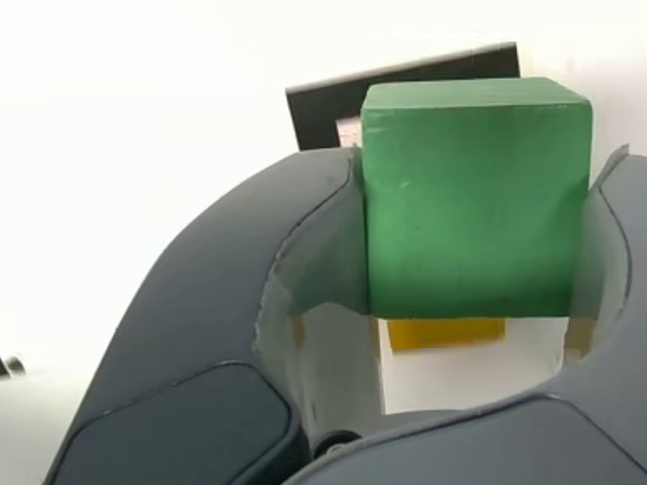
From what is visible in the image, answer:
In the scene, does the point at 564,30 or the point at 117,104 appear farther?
the point at 117,104

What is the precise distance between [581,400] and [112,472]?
4.7cm

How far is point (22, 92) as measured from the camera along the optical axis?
0.279 metres

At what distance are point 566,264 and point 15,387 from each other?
310 mm

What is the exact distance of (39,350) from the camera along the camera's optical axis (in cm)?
32.9

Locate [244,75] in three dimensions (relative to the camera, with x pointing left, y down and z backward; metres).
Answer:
(0.033, -0.070, -0.271)

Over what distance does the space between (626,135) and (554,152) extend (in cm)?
19.7

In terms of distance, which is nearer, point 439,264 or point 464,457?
point 464,457

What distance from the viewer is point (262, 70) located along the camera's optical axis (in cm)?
27.0

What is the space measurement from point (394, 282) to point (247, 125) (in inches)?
7.18

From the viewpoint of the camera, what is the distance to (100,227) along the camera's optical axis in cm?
30.1

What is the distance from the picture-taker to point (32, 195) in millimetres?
297

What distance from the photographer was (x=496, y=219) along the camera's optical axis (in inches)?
4.16

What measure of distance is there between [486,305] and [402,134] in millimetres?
33

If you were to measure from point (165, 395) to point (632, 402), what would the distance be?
4.9cm

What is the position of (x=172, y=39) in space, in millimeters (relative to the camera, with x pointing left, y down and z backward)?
(62, -84, -267)

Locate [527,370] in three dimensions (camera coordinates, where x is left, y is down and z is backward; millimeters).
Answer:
(-102, 63, -320)

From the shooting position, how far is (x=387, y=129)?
4.10 inches

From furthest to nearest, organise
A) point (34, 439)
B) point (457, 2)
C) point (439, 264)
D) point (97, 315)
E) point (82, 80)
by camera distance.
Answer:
point (34, 439)
point (97, 315)
point (82, 80)
point (457, 2)
point (439, 264)

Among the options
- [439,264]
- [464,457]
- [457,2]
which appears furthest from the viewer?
[457,2]

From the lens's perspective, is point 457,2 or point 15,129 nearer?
point 457,2

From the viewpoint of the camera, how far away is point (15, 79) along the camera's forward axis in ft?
0.909

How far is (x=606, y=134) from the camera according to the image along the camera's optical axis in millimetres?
271
